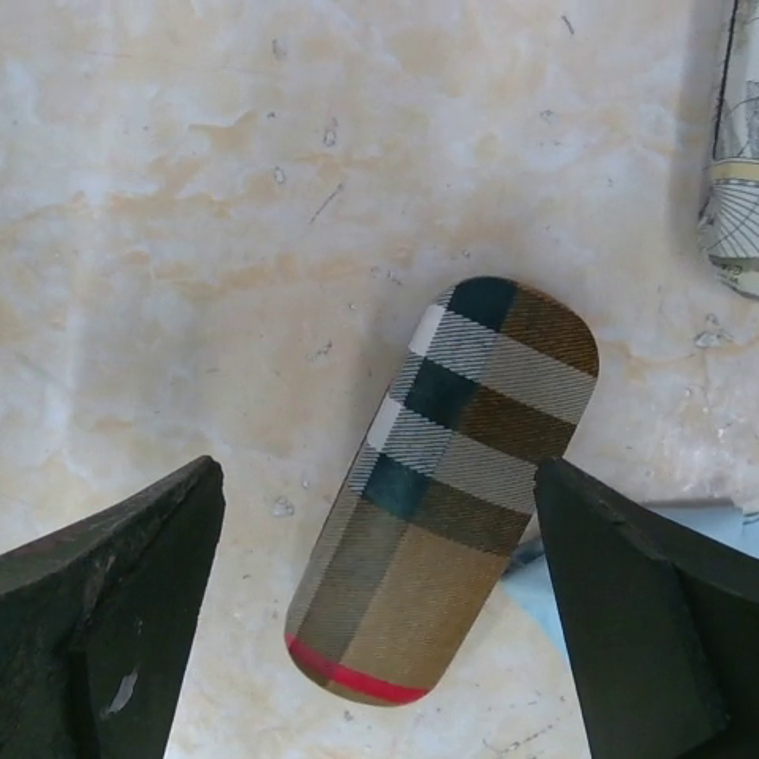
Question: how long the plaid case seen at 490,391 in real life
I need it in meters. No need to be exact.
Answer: 0.15 m

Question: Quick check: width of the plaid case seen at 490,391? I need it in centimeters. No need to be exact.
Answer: 6 cm

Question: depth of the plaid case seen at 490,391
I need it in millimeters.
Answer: 189 mm

